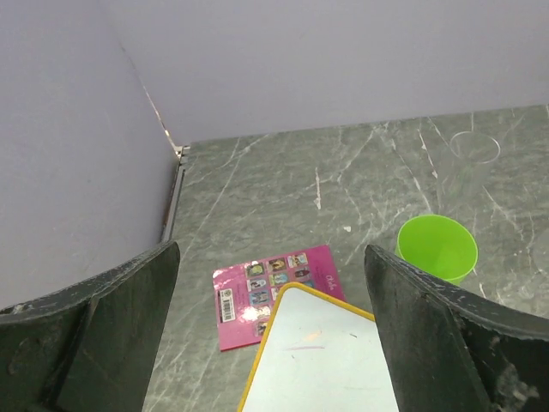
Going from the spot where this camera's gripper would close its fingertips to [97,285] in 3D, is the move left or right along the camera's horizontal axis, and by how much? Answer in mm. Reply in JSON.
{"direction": "left", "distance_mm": 51}

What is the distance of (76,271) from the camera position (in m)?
0.424

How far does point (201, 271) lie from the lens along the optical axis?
0.575 metres

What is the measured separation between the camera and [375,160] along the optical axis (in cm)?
67.1

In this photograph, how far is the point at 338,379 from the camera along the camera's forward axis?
0.363m

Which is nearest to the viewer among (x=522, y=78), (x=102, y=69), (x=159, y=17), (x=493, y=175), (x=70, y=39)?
(x=70, y=39)

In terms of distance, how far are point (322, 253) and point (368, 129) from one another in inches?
12.73

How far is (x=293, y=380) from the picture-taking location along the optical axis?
38.0cm

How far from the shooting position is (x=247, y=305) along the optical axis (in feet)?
1.713

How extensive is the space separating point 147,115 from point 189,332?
1.391ft

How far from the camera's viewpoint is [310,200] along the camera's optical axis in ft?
2.080

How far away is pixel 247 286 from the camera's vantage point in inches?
21.29

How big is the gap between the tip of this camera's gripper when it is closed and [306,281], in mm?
399

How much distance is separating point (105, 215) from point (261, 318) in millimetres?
278

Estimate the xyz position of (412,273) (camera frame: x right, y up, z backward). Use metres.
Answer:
(0.044, -0.021, -0.106)

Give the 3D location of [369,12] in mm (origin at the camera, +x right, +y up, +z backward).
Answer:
(161, 330, -561)

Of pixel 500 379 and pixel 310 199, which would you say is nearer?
pixel 500 379

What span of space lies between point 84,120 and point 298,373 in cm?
43.6

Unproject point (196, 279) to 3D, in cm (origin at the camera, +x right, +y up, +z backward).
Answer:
(-13.0, -12.0, -56.7)

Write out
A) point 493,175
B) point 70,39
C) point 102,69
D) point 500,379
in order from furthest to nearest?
1. point 493,175
2. point 102,69
3. point 70,39
4. point 500,379

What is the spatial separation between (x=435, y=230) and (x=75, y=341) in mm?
407

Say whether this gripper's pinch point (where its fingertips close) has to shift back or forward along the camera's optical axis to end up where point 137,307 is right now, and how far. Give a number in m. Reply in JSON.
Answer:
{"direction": "back", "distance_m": 0.043}

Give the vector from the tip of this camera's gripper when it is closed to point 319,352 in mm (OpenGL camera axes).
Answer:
(50, -141, -223)

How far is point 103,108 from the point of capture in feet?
1.690

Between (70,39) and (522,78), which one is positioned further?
(522,78)

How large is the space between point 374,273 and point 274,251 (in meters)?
0.451

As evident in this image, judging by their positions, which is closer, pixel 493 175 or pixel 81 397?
pixel 81 397
